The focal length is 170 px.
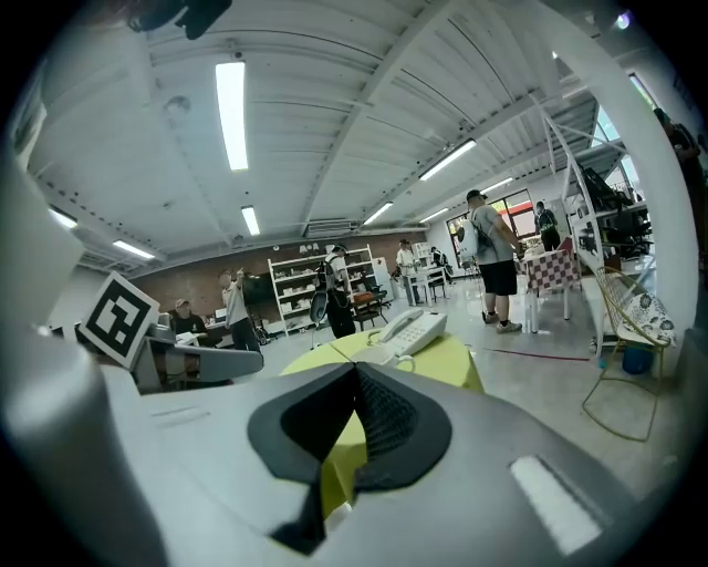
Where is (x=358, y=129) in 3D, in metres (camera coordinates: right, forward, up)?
(0.025, 1.573, 1.796)

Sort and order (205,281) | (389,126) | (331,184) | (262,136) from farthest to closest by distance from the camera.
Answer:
(205,281)
(331,184)
(389,126)
(262,136)

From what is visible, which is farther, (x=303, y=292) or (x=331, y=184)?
(x=303, y=292)

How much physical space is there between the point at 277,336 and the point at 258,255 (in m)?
2.052

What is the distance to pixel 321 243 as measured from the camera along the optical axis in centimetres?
436.8

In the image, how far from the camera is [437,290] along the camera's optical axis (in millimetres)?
3817

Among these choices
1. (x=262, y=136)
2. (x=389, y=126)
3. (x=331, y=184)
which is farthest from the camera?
(x=331, y=184)

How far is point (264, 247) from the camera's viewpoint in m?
3.907

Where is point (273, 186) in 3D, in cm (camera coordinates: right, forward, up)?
(-130.8, 227.7, 149.1)

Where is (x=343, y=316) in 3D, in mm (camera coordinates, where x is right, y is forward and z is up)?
(-195, 2412, -512)

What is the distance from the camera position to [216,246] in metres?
3.476

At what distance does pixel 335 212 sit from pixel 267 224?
1.643m

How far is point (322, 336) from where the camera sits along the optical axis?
299.4 centimetres

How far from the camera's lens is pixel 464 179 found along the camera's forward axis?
2.988 meters

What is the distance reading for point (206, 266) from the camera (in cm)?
337.8

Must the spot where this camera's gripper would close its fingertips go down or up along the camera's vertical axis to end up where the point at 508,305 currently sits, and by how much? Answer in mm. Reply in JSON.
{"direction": "down", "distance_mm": 196}

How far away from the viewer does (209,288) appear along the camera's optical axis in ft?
10.972

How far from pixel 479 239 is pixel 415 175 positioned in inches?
78.33

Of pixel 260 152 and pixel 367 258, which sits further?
pixel 367 258

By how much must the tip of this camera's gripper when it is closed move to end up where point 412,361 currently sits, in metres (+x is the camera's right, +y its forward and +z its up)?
(0.117, 0.201, -0.108)

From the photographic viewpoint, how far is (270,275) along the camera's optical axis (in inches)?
149.55

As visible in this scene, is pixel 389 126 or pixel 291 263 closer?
pixel 389 126

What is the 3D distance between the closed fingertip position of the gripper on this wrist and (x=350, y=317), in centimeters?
242.0

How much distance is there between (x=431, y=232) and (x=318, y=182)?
3391 mm

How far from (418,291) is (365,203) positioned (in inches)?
95.67

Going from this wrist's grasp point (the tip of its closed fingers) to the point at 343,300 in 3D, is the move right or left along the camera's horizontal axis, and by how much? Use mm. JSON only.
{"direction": "left", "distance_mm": 187}

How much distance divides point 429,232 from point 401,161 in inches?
102.13
